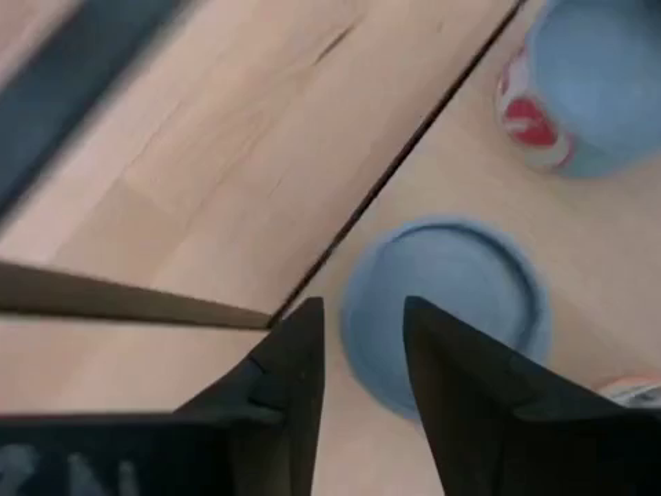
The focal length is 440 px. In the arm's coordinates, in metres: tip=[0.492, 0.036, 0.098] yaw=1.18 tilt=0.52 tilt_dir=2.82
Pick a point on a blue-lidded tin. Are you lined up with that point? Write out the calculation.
Blue-lidded tin: pixel (618, 75)
Going straight down, the gripper lands at: (357, 321)
Gap right in the picture ≈ 0.088 m
Gap up in the picture ≈ 0.081 m
Picture right, in the arm's axes = (cos(yaw), sin(yaw)) = (cos(1.18), sin(1.18)) = (0.381, 0.925)
Picture up, in the arm's axes = (-sin(yaw), cos(yaw)) = (-0.925, 0.381)
Move = gap right · picture right + gap up · picture up = 0.088 · (0.381, 0.925) + 0.081 · (-0.925, 0.381) = (-0.041, 0.112) m
Target = tip + move = (0.492, 0.036) + (-0.041, 0.112) = (0.451, 0.148) m
Distance to move = √((-0.041)² + 0.112²) = 0.119 m
Lined up (within 0.02 m)? 0.119 ≥ 0.02, so no
